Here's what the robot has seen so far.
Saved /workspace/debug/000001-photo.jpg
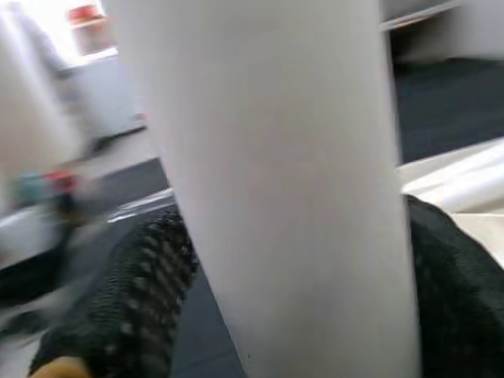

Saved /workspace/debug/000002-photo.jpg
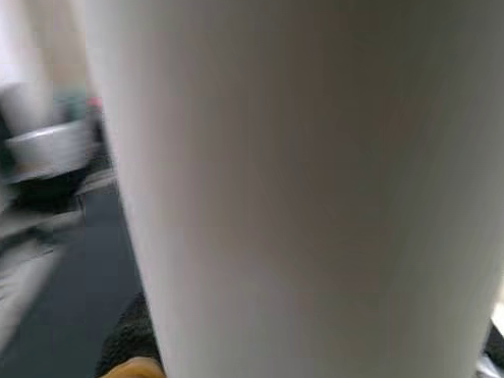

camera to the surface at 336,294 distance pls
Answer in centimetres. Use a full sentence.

The range from the camera to the surface at 336,294 is 5 centimeters.

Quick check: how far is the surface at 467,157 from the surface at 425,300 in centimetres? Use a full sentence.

The vector from the surface at 467,157 to the surface at 425,300 has a length of 2 centimeters.

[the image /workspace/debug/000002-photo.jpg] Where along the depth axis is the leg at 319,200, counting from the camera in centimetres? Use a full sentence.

From the lens, the leg at 319,200 is about 5 centimeters away.

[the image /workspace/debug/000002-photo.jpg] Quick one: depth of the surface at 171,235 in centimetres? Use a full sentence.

The camera sees the surface at 171,235 at a depth of 5 centimeters.

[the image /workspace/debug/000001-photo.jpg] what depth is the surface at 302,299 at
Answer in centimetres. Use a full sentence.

The camera sees the surface at 302,299 at a depth of 6 centimeters.

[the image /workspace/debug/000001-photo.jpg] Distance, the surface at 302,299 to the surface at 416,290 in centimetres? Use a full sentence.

Between the surface at 302,299 and the surface at 416,290, the distance is 2 centimeters.

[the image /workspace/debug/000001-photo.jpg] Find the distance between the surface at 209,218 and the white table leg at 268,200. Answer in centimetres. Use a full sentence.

The estimated distance from the white table leg at 268,200 to the surface at 209,218 is 1 centimeter.

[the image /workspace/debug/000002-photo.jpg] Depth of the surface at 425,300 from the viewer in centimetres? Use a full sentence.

From the lens, the surface at 425,300 is about 5 centimeters away.

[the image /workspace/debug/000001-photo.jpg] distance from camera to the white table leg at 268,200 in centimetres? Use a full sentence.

From where the picture was taken, the white table leg at 268,200 is about 6 centimeters away.

